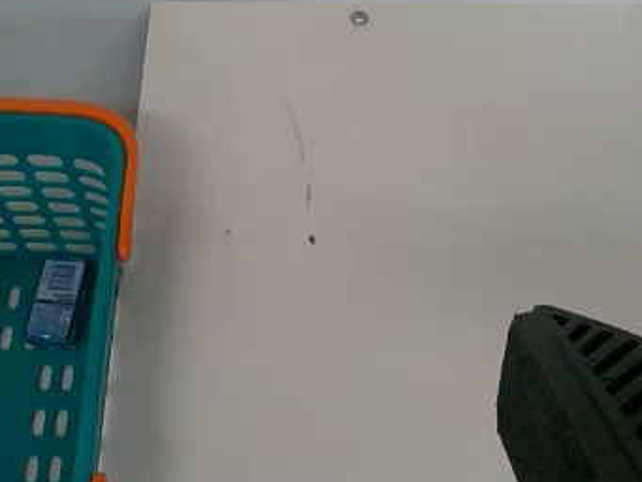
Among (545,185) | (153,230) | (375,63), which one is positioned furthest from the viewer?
(375,63)

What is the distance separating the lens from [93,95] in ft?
2.275

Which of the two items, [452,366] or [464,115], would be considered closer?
[452,366]

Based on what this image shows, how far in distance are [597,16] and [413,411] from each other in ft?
1.244

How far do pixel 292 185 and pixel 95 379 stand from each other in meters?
0.207

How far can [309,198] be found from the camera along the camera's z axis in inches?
20.46

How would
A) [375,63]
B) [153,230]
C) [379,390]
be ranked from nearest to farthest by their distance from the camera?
[379,390] → [153,230] → [375,63]

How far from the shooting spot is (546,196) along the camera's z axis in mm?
533

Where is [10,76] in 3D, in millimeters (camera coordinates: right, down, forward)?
(-286, -152, 666)

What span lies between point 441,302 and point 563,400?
398 millimetres

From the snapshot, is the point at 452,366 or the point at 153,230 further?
the point at 153,230

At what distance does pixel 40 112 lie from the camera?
0.489 metres

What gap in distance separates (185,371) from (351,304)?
0.115 meters

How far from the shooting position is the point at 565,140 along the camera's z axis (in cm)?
55.8

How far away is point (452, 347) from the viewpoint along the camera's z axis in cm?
47.3

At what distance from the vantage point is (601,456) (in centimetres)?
8.4

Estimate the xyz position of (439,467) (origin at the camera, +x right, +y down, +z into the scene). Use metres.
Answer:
(0.070, 0.135, 0.435)

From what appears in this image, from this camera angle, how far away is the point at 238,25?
0.593 m

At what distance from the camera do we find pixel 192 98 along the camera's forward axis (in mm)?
556

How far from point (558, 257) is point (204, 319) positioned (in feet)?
0.799

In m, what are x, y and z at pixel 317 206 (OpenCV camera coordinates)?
(-0.003, -0.024, 0.517)

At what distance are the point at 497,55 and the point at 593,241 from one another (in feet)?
0.570

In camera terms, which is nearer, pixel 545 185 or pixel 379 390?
pixel 379 390
